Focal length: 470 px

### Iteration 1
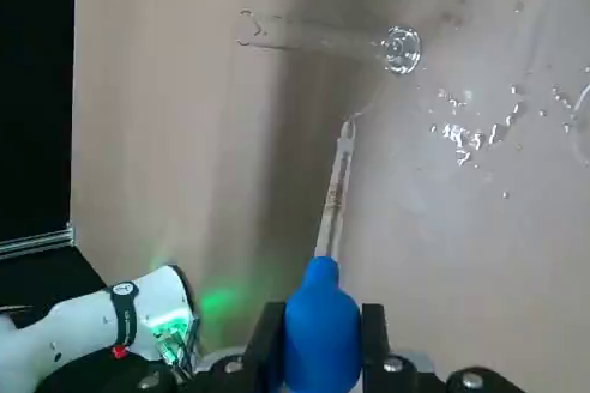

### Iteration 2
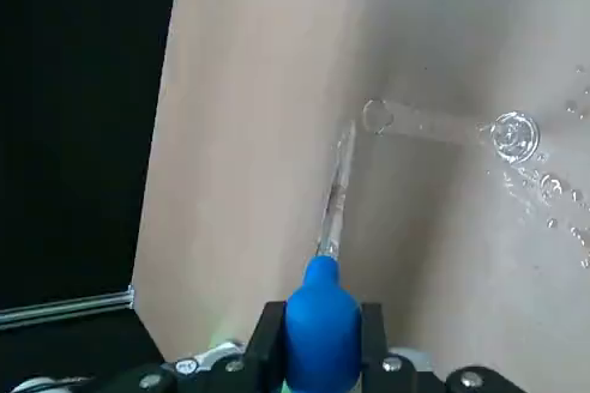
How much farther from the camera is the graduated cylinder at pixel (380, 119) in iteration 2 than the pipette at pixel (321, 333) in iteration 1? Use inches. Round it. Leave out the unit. 10
